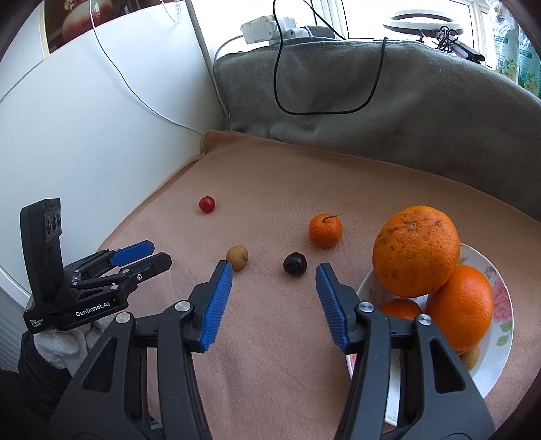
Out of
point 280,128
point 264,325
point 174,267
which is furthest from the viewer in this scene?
point 280,128

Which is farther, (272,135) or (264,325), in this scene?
(272,135)

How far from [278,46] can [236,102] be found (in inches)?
6.45

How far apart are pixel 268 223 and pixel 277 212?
0.021 metres

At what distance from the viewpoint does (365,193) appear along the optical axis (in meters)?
0.261

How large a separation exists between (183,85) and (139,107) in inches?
4.19

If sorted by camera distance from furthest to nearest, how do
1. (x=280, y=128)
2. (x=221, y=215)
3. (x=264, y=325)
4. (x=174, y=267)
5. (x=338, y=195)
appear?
(x=280, y=128)
(x=221, y=215)
(x=338, y=195)
(x=174, y=267)
(x=264, y=325)

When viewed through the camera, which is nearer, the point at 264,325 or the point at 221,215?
the point at 264,325

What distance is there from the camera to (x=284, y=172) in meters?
0.331

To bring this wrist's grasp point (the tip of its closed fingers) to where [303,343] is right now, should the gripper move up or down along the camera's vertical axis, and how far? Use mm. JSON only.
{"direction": "down", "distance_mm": 76}

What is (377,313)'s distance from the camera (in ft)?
0.219

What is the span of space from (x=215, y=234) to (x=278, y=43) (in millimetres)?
318

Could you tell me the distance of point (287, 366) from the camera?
0.467ft

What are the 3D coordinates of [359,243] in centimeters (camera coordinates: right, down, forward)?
(9.7, 3.2, 21.5)

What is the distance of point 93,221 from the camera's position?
285 mm

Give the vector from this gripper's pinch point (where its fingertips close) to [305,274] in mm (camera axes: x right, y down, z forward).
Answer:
(34, 25, 77)

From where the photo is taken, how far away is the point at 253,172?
35.2cm

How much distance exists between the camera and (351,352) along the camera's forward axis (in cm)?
6.0

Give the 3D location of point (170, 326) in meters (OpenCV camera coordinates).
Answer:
(-0.037, 0.041, 0.061)

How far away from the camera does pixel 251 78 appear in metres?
0.326

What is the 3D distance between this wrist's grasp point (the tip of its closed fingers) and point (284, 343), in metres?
0.084

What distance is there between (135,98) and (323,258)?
40.6 centimetres

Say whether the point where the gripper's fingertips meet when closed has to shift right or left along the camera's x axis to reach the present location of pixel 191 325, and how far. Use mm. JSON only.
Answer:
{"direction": "left", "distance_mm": 32}

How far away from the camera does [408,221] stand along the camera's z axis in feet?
0.412

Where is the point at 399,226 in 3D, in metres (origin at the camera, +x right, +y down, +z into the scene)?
(0.091, 0.009, 0.128)

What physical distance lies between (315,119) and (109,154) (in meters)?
0.365

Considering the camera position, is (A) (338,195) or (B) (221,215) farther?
(B) (221,215)
